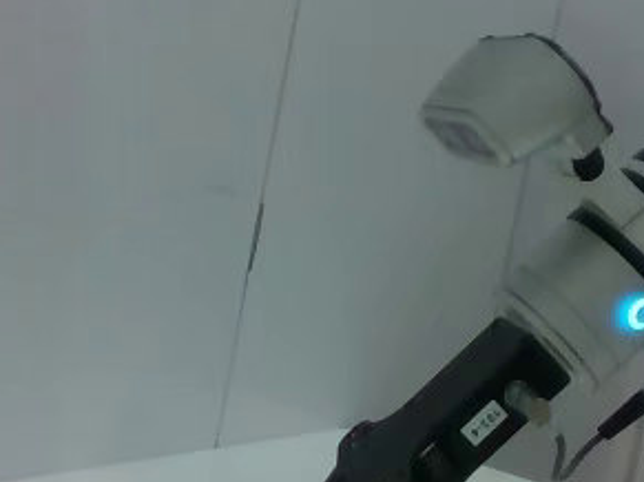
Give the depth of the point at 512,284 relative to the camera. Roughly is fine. 52 centimeters
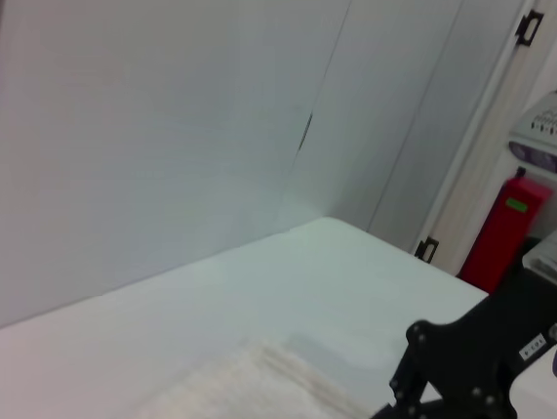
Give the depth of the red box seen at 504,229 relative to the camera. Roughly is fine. 285 centimeters
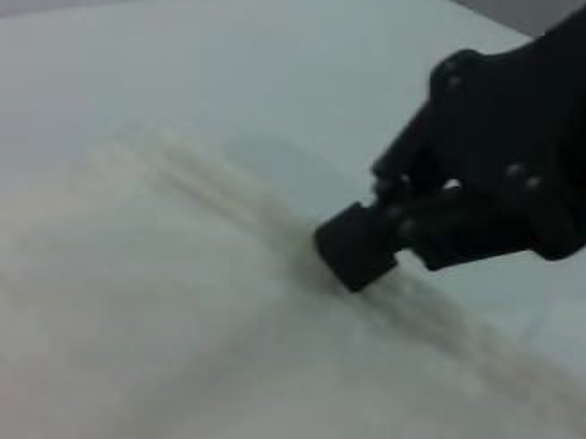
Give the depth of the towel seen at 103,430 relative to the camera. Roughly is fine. 27 centimeters
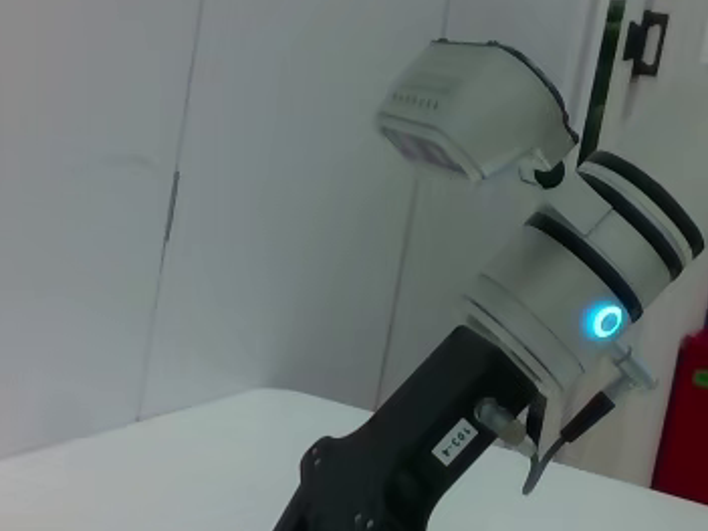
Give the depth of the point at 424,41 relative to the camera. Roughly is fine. 106 centimeters
